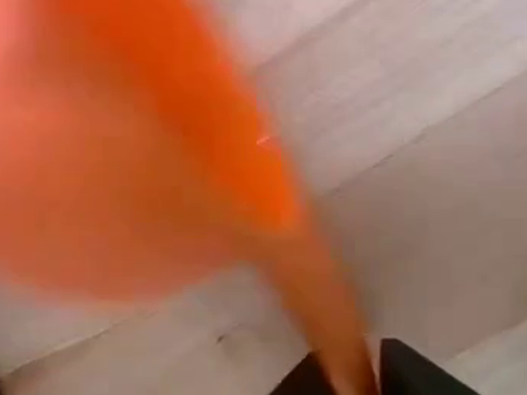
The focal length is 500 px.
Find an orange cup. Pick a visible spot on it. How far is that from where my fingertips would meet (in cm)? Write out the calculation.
Where the fingertips would meet: at (356, 357), depth ≈ 11.0 cm
Orange cup: at (77, 128), depth ≈ 11.6 cm
Ahead = object depth - fingertip depth = 11.6 - 11.0 = 0.6 cm
Right of the fingertips ≈ -6.5 cm
Down from the fingertips ≈ -5.2 cm
Total distance = √(ahead² + right² + down²) = √(0.6² + (-6.5)² + (-5.2)²) = 8.3 cm
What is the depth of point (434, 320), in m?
0.116
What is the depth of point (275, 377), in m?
0.122
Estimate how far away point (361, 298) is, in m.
0.117
